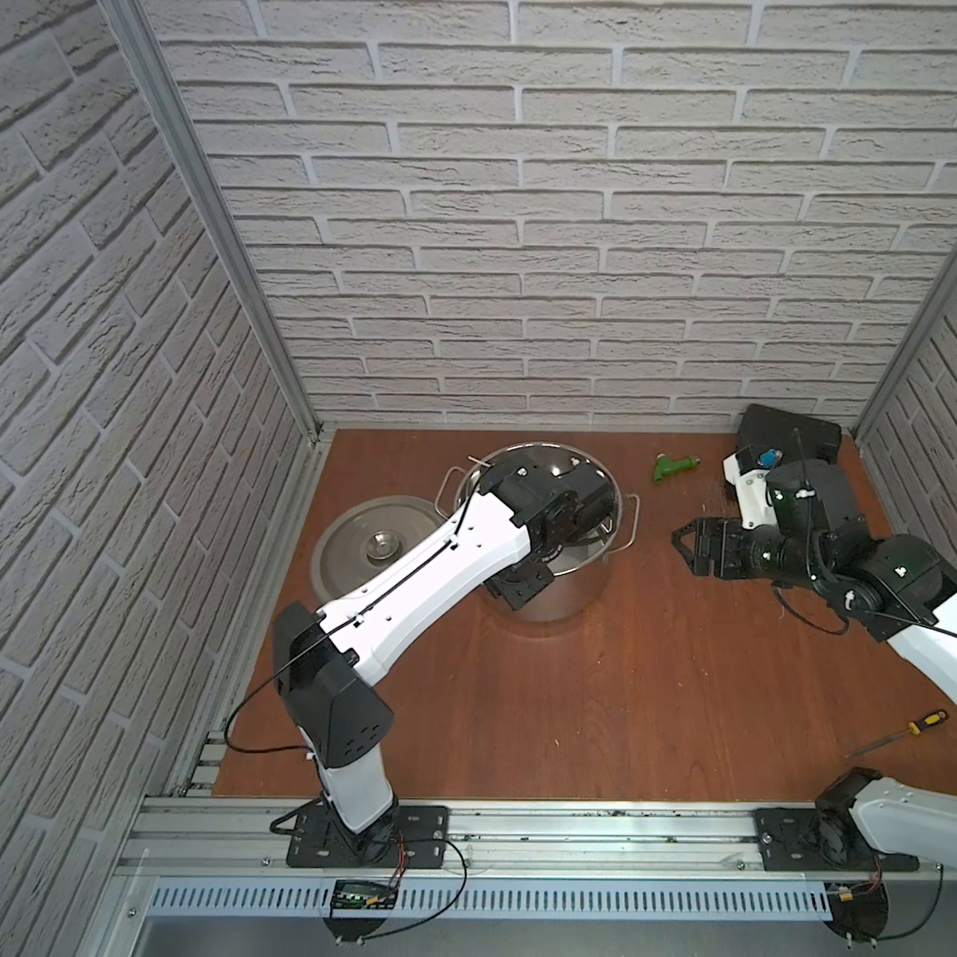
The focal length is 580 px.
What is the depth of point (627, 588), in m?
0.999
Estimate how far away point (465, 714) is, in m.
0.860
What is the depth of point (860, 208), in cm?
90.6
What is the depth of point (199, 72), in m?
0.768
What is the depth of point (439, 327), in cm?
108.4
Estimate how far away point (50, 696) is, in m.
0.628
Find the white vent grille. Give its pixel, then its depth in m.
(307, 899), 0.714 m
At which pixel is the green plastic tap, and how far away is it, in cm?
(664, 466), 115.5 cm
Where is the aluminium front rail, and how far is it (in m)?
(498, 842), 0.772 m
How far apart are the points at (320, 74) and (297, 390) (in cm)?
57.1
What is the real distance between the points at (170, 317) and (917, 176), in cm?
111.4
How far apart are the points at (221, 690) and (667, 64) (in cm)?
112.8
